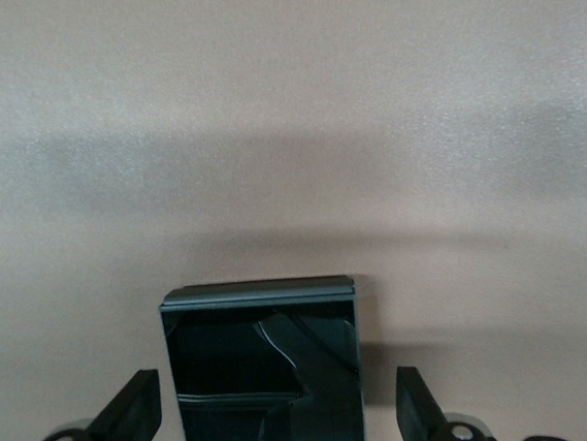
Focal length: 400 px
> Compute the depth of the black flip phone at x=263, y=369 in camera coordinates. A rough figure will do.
The depth is 142 mm.
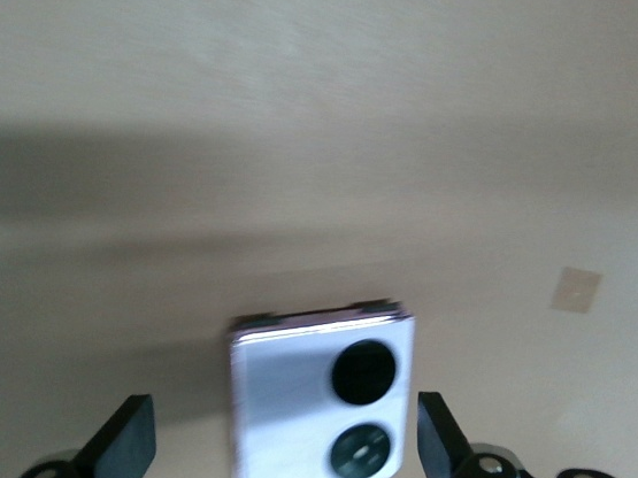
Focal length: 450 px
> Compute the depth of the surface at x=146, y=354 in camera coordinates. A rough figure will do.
The depth is 173 mm.
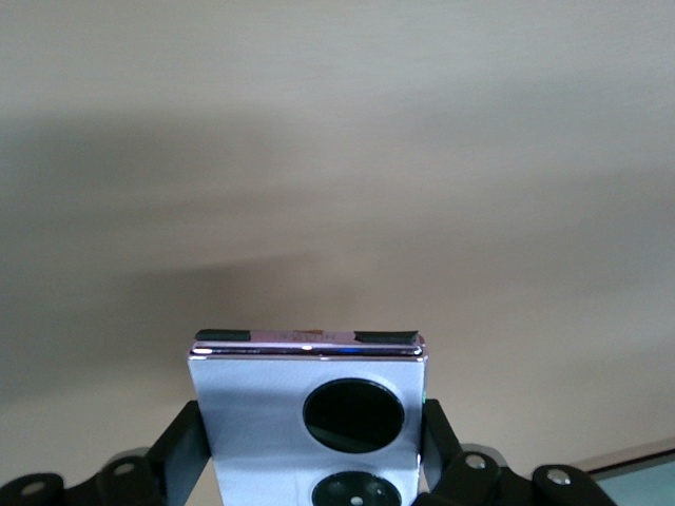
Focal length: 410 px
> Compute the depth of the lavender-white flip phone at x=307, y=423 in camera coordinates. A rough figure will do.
The depth is 132 mm.
